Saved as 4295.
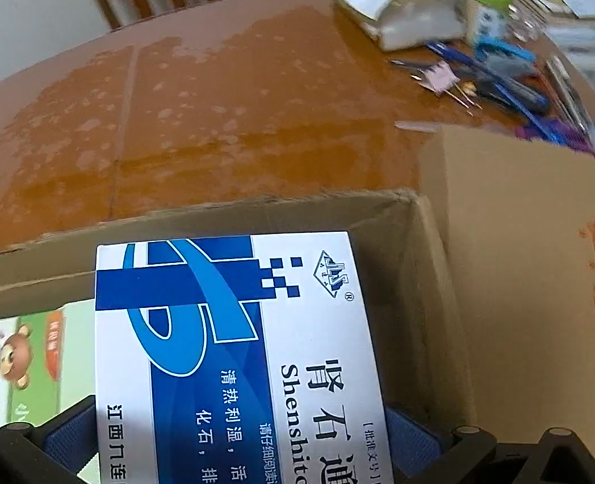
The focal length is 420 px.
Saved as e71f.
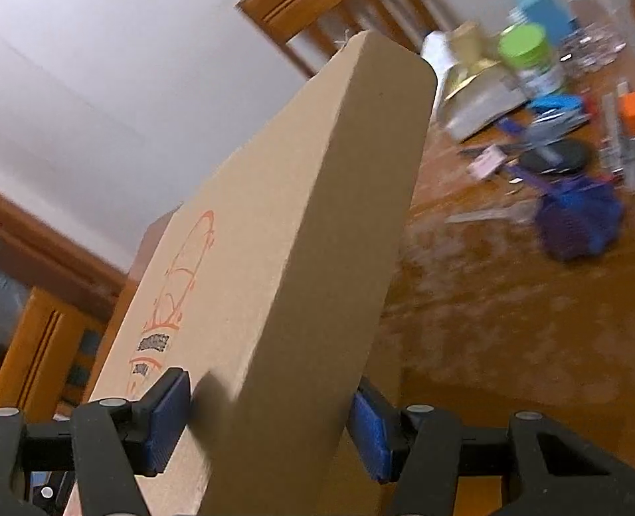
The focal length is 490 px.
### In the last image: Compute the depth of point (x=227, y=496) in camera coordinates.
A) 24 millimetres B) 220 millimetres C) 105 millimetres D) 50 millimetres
C)

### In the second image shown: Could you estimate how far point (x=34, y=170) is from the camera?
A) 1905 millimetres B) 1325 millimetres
A)

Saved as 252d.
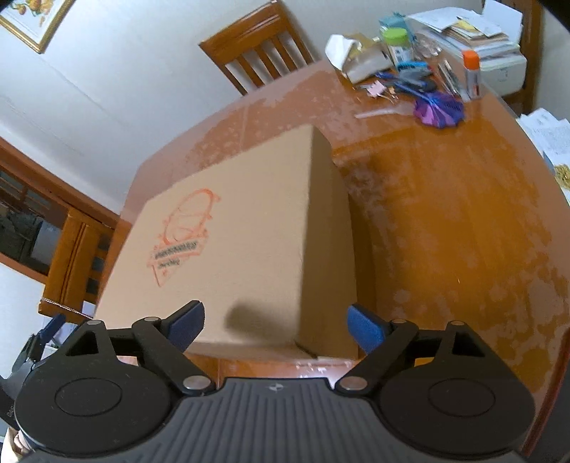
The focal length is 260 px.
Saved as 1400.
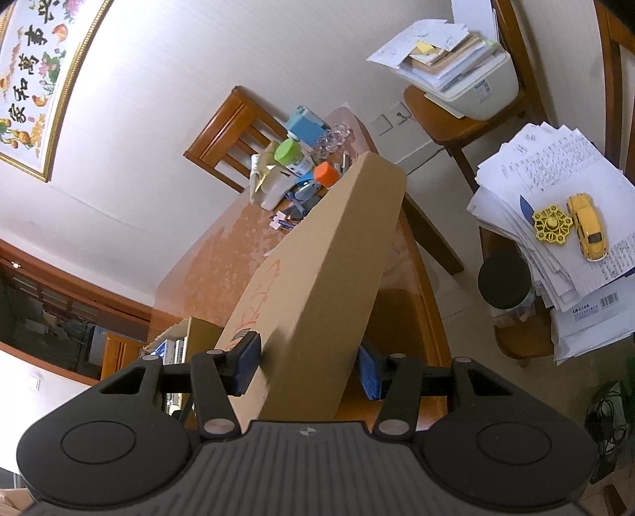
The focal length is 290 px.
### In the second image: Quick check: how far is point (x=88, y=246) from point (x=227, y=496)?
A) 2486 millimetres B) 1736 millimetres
A)

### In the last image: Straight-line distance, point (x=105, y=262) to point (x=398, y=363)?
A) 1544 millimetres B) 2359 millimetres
B)

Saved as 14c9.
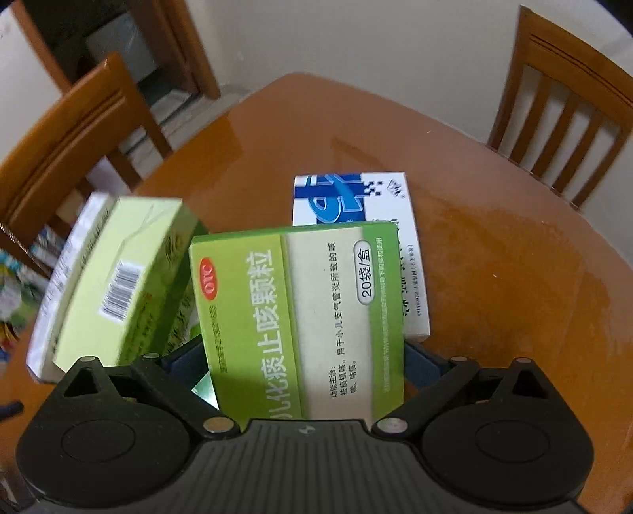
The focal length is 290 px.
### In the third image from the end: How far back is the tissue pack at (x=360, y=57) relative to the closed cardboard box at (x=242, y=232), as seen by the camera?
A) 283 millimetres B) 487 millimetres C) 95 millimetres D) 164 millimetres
D)

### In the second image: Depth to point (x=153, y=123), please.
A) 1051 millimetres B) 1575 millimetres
B)

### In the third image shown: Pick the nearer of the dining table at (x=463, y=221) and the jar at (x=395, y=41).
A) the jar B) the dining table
B)

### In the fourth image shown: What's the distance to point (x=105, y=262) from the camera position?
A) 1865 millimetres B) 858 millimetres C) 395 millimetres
A)

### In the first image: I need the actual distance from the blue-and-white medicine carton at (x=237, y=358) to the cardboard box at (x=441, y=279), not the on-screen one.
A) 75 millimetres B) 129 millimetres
A)

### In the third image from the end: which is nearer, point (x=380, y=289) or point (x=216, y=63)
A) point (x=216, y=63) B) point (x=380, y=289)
B)

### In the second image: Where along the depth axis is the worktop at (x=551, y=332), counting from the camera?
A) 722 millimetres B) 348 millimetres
B)

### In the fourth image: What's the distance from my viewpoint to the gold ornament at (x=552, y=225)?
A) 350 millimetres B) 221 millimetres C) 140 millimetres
A)

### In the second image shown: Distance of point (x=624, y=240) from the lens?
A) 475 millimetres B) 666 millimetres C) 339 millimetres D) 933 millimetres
C)

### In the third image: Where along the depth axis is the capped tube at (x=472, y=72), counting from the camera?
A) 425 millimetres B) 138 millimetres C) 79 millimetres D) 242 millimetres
D)

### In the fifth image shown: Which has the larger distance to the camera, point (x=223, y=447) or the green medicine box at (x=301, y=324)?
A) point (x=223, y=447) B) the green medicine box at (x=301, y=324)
B)

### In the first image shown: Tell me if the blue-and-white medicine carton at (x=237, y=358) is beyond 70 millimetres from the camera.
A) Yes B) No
A)

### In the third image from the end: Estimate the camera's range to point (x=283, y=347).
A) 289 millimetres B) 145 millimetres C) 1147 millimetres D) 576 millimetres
B)

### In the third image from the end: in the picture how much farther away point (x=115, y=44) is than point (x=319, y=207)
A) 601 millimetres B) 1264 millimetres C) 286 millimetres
A)

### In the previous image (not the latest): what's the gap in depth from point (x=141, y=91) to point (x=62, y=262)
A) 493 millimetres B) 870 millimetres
B)

